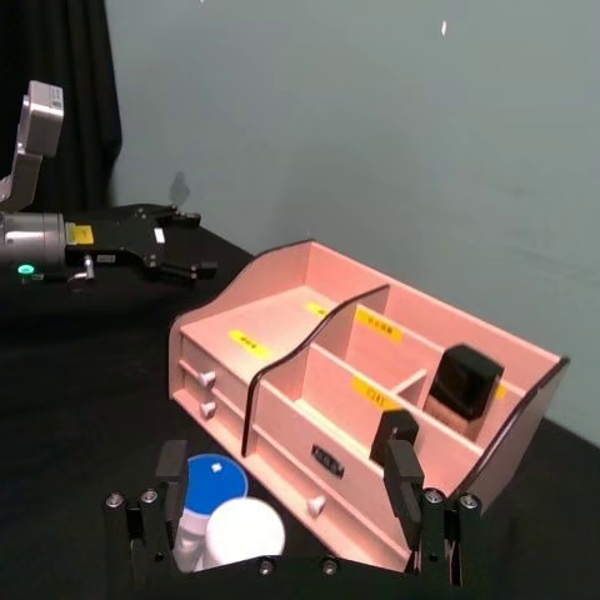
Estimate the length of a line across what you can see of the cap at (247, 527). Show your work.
True span ≈ 3.3 cm
Edge pixels: (206, 535), (281, 522)
Apparent span = √((281 - 206)² + (535 - 522)²) = 76 px
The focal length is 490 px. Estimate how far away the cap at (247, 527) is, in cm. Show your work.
Distance from the camera = focal length · true span / apparent span = 490 · 3.3 / 76 = 21.3 cm
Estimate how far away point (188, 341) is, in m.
0.463
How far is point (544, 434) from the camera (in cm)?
50.1
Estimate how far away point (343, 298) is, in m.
0.532
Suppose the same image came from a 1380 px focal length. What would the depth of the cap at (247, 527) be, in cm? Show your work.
Distance from the camera = focal length · true span / apparent span = 1380 · 3.3 / 76 = 59.9 cm
